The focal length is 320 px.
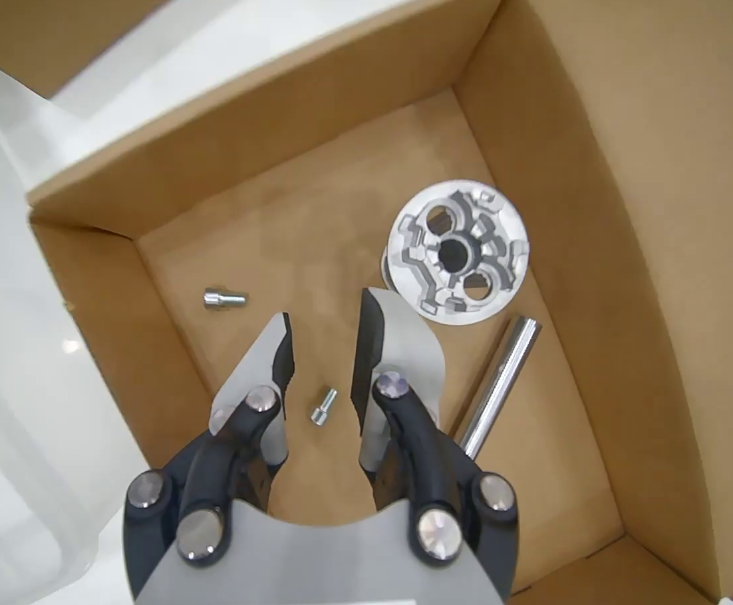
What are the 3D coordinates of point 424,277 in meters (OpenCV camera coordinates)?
(0.022, -0.009, 0.127)

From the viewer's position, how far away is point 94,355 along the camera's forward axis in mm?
109

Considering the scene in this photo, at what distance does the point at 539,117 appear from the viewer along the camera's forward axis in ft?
0.444

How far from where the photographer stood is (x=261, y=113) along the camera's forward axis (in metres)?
0.122

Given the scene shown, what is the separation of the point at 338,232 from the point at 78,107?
16.9cm

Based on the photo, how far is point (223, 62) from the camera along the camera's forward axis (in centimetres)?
16.5

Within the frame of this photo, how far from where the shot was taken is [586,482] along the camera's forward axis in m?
0.201

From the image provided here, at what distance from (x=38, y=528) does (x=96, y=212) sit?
21.3cm

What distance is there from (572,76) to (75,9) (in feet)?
0.736

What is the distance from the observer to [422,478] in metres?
0.068

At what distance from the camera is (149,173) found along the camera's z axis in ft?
0.394

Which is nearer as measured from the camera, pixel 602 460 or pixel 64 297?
pixel 64 297

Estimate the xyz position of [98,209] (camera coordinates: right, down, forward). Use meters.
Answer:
(-0.115, -0.040, 0.123)

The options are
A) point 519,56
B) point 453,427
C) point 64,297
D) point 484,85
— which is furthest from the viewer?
point 453,427

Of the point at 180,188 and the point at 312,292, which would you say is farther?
the point at 312,292

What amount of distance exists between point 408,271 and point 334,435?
111 mm

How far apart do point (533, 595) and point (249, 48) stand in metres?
0.371

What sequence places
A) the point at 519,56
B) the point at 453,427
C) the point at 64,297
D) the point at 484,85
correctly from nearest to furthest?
the point at 64,297 < the point at 519,56 < the point at 484,85 < the point at 453,427

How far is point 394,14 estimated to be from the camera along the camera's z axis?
0.109 m

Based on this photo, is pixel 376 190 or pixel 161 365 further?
pixel 376 190

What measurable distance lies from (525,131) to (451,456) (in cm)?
14.2

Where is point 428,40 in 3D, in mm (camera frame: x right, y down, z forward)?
(26, -108, 127)

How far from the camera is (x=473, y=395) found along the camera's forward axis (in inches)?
7.55
